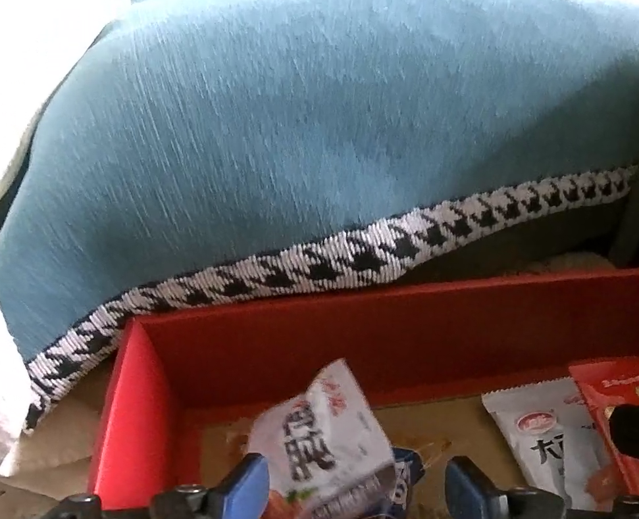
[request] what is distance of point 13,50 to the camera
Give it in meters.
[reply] ~0.188 meters.
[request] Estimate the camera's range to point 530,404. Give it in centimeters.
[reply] ~21.9 centimeters.
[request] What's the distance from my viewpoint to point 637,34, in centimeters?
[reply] ~22.9 centimeters.
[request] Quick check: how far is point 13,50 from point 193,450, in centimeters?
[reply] ~21.8 centimeters.
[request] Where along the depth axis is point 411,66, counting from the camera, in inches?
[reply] ~7.7 inches.
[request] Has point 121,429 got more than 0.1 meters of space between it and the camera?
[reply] Yes.
